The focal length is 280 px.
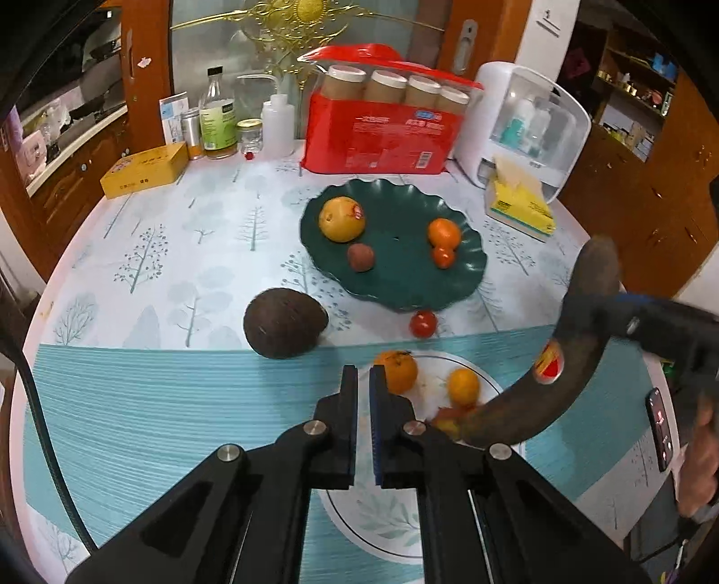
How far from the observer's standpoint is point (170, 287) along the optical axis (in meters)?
0.27

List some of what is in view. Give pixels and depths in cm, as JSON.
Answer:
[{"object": "cherry tomato", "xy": [423, 324], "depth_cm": 26.2}, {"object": "green plate", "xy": [396, 288], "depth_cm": 30.1}, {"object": "dark avocado", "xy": [284, 322], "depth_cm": 19.9}, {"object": "yellow box", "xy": [144, 171], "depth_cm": 35.2}, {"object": "banana", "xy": [580, 342], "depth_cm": 9.8}, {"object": "yellow tissue pack", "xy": [521, 202], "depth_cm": 40.3}]

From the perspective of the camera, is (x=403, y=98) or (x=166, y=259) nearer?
(x=166, y=259)

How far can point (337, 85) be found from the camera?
0.30 meters

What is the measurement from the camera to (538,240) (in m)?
0.43

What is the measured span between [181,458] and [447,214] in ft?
1.46

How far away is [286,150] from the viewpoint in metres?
0.46

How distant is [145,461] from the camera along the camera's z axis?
0.523 ft

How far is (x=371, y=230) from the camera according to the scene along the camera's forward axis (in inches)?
14.00

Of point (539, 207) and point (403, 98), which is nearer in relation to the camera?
point (403, 98)

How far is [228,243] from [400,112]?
12.80 inches

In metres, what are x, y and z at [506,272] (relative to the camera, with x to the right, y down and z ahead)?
(0.217, -0.046, 0.362)

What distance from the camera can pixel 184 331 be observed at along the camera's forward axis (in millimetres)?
240

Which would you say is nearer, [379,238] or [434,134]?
[379,238]

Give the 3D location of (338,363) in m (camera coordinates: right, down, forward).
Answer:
(-0.018, 0.054, 0.248)

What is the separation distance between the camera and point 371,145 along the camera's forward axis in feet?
1.33

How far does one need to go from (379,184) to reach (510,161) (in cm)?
27.4

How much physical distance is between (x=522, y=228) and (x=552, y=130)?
0.29 meters
